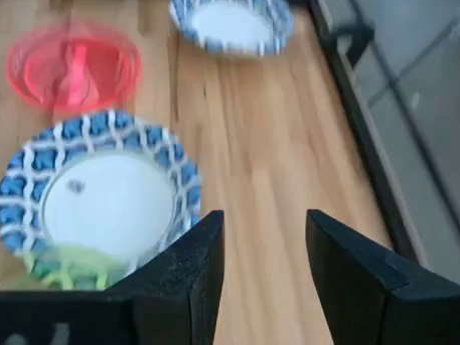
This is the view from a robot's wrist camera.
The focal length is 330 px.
the patterned plate seen at <98, 193> left-right relation to gripper	Left.
the translucent red plate seen at <73, 61> up/down offset (gripper frame)	Up: 3.4 cm.
the translucent red plate seen at <73, 61> lateral offset from jaws	Left: 22.6 cm.
